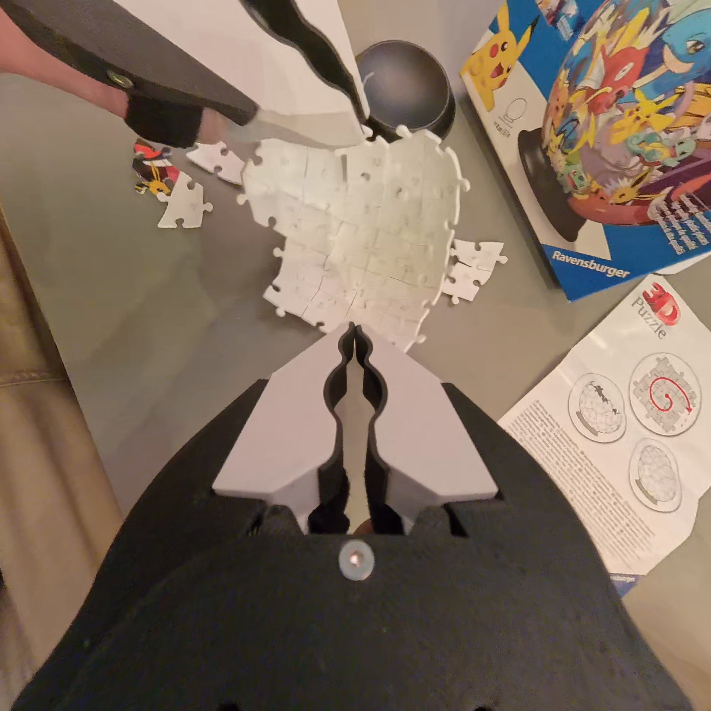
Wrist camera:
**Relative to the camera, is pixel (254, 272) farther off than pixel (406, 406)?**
yep

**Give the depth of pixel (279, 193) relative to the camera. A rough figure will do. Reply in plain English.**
17 cm.

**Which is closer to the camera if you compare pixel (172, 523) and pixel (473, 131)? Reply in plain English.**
Pixel (172, 523), by the look of it.

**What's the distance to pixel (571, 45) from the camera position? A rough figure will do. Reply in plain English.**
Roughly 17 cm from the viewpoint.

